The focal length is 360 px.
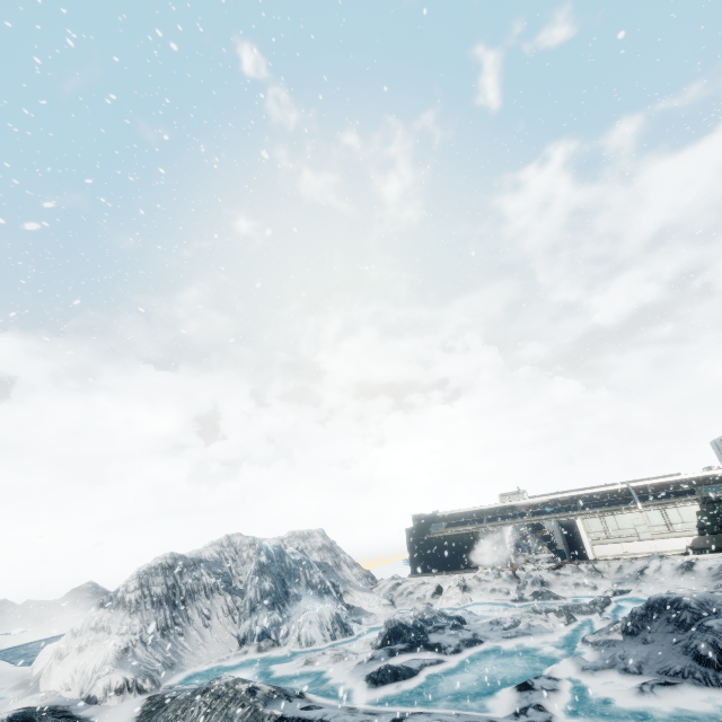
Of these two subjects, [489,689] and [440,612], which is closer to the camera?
[489,689]

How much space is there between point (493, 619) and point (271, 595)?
42.1 feet

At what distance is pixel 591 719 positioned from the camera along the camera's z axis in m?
9.11

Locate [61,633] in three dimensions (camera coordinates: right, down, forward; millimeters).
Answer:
(-27302, 24834, 32906)

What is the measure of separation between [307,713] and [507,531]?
2200cm

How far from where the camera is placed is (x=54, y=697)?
15.0m

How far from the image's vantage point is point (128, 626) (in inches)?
706

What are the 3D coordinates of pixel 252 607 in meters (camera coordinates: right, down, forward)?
(-6.51, 14.73, 21.58)

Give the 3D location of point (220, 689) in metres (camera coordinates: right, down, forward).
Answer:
(-4.59, 10.75, 11.80)

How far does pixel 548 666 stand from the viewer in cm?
1253

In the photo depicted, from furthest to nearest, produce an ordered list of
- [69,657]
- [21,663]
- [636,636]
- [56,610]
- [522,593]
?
[56,610], [21,663], [522,593], [69,657], [636,636]

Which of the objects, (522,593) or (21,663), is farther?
(21,663)

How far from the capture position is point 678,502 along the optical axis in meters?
24.1

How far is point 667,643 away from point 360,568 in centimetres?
2310

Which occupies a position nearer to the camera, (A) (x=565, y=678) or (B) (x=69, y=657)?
(A) (x=565, y=678)

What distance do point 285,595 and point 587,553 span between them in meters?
21.0

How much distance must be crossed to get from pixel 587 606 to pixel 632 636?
5669mm

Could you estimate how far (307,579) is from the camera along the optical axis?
24812 millimetres

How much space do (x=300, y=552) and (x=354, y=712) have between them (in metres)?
20.4

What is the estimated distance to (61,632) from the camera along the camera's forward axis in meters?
33.1

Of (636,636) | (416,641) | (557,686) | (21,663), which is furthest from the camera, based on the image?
(21,663)

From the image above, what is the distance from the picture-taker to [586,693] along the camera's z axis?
1039cm

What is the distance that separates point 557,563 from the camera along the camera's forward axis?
83.7 feet
